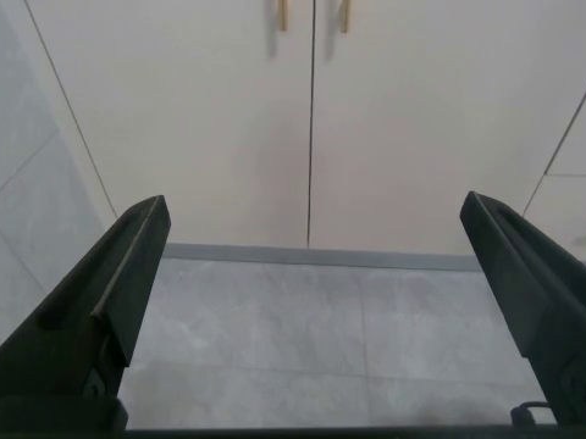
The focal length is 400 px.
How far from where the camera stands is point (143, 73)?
0.620 m

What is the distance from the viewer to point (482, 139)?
2.214ft

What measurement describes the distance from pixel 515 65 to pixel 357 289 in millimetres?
555

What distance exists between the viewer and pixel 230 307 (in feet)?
2.961

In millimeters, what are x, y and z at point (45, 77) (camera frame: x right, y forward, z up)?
(-397, 628, 229)

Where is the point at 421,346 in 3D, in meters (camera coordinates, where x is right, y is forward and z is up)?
(0.272, 0.833, -0.269)

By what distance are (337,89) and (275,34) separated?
12.7 cm

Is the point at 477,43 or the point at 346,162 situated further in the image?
the point at 346,162

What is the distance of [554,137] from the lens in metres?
0.666

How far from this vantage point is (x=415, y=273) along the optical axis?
3.167 feet

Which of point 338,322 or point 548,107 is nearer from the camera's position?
point 548,107

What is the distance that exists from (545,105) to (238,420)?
754 millimetres

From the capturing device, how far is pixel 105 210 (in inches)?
32.25

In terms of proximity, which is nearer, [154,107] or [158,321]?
[154,107]

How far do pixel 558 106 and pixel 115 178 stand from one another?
2.574 ft

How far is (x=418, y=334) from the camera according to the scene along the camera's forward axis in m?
0.853

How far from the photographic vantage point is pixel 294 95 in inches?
25.07

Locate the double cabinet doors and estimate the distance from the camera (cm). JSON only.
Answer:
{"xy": [311, 110], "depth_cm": 65.5}
